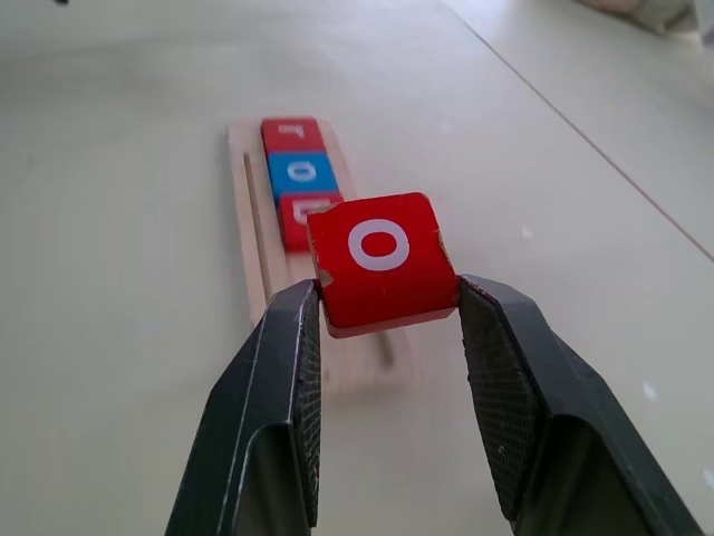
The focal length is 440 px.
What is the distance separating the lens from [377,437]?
141mm

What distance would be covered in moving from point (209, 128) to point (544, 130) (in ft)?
0.649

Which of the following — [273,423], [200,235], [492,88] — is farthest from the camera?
[492,88]

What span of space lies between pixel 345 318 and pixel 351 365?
0.213 ft

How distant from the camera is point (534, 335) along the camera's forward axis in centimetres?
6.9

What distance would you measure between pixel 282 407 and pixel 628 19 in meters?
0.492

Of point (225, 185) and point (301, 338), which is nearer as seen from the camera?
point (301, 338)

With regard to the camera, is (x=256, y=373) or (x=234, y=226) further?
(x=234, y=226)

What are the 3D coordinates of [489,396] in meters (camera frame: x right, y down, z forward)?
(0.025, 0.023, 0.079)

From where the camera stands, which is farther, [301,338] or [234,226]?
[234,226]

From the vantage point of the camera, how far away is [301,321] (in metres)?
0.078

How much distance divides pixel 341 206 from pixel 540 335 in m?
0.060

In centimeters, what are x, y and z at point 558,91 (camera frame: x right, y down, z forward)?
(14.2, -12.1, 29.9)

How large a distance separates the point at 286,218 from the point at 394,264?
10.0 centimetres

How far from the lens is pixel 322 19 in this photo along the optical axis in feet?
1.076

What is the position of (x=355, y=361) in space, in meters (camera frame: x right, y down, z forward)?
(0.001, 0.034, 0.161)

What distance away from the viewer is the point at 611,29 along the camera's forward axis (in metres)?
0.380

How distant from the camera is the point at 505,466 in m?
0.071

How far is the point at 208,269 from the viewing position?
180 millimetres

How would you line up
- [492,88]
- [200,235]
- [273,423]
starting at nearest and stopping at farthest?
1. [273,423]
2. [200,235]
3. [492,88]

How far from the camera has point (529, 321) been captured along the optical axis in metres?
0.072

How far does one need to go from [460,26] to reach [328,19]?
10.7 cm

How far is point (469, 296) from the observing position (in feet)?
0.306
